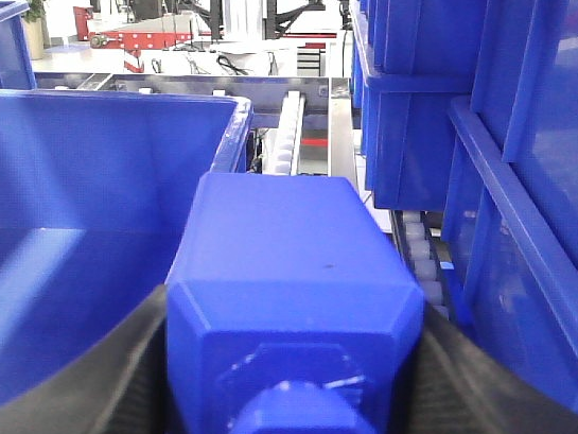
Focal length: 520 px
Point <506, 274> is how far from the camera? ~41.7 cm
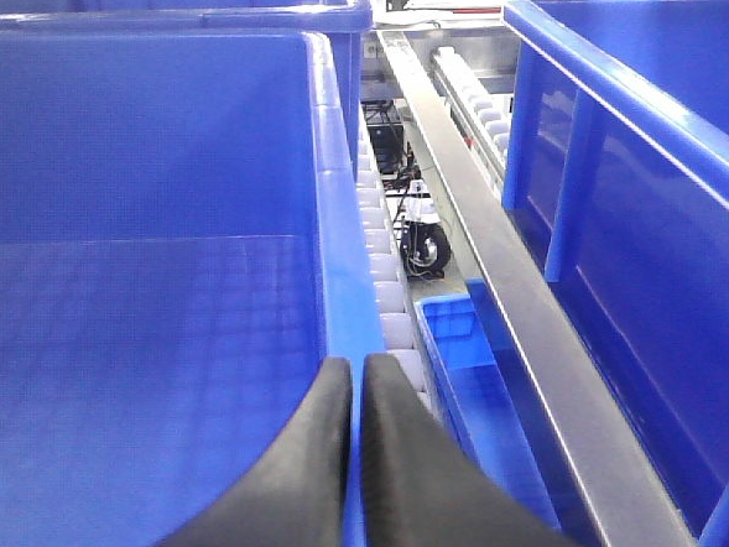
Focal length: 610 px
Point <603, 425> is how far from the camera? ~29.0 cm
